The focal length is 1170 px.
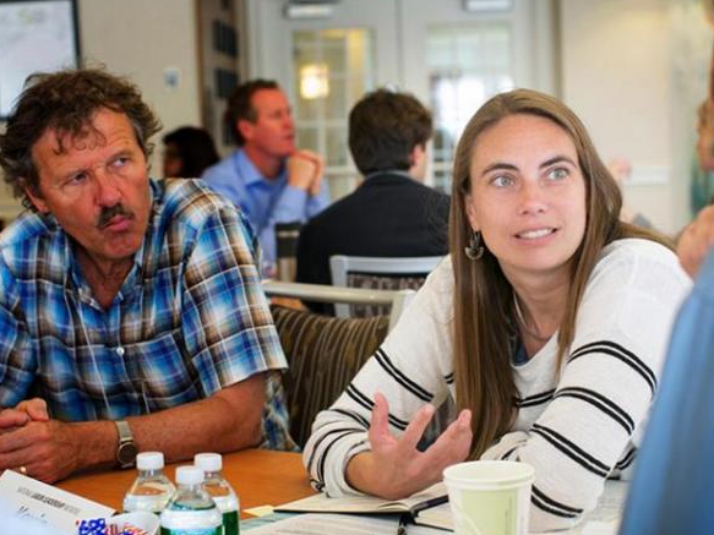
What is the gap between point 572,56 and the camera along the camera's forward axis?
25.5ft

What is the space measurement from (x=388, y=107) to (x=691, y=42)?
11.7ft

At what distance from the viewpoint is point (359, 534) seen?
141 centimetres

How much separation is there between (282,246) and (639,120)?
4.41 meters

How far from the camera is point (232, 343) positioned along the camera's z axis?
6.89ft

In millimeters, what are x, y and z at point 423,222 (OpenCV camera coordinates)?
(204, -140, 3619)

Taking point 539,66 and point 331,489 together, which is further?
point 539,66

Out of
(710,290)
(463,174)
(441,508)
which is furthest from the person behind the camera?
(463,174)

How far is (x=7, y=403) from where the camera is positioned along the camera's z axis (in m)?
2.27

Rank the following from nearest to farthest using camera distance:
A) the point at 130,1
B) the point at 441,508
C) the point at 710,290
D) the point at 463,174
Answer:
1. the point at 710,290
2. the point at 441,508
3. the point at 463,174
4. the point at 130,1

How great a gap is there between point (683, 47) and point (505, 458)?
610cm

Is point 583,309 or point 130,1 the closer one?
point 583,309

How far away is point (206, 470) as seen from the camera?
1276 millimetres

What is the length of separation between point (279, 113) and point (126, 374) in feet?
11.0

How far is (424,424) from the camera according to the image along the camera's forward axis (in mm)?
1431

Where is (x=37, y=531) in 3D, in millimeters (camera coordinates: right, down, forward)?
(-162, 134, 601)

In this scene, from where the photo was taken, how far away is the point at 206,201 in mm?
2252

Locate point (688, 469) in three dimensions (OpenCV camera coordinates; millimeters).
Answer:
(189, 115, 662)

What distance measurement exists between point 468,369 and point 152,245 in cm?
70

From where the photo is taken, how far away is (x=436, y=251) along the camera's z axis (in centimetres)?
360

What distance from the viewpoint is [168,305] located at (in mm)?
2192

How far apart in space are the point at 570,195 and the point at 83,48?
5.98m
